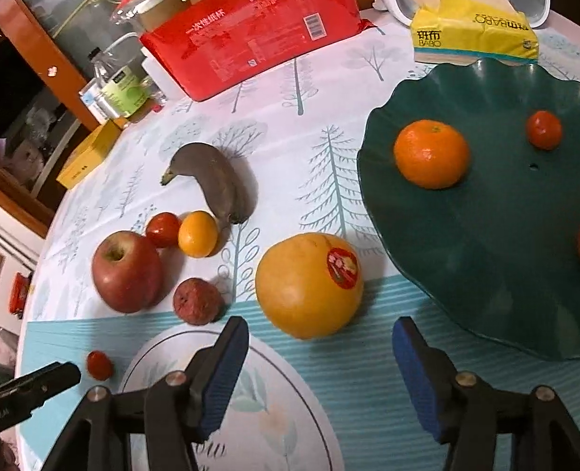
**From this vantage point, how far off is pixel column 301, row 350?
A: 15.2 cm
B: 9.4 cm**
A

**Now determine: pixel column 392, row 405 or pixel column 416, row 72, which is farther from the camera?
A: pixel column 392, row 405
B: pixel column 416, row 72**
B

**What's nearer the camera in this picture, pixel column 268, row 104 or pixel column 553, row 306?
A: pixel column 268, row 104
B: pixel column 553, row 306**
B

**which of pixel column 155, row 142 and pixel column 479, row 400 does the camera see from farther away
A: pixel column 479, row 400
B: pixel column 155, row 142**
B

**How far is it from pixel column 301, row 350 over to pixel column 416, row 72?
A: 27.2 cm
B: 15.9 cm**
A

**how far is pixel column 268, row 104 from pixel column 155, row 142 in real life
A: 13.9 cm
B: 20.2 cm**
B

